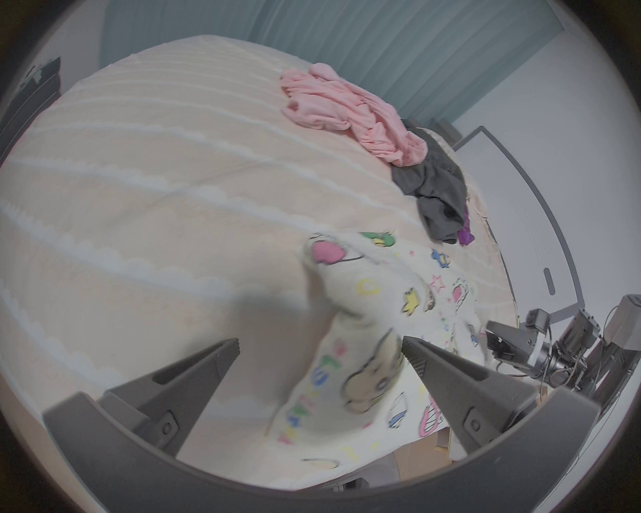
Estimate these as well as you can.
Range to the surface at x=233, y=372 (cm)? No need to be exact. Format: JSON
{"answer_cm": 9}
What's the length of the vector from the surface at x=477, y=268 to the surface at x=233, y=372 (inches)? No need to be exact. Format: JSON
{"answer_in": 25}
